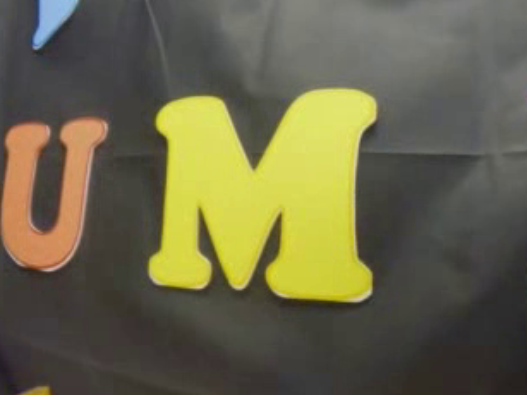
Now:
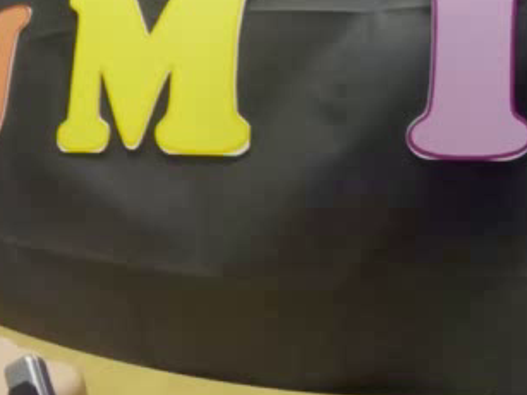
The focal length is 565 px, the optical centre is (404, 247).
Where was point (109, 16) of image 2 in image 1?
[204, 145]
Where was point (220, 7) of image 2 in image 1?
[333, 148]
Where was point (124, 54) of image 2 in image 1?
[225, 189]
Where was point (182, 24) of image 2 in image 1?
[291, 163]
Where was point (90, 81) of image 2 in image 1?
[186, 214]
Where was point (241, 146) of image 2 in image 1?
[362, 293]
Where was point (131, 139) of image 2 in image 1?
[237, 279]
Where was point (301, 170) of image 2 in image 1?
[425, 316]
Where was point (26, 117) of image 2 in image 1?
[108, 240]
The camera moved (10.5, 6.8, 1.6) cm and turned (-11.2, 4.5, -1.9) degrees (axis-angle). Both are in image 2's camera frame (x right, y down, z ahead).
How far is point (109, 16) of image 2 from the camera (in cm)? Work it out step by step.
In image 1: (204, 145)
Lens distortion: too large to triangulate
Depth by eye ≈ 73.2 cm
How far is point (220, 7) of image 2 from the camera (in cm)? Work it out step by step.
In image 1: (333, 148)
Lens distortion: too large to triangulate
Depth by eye ≈ 72.3 cm
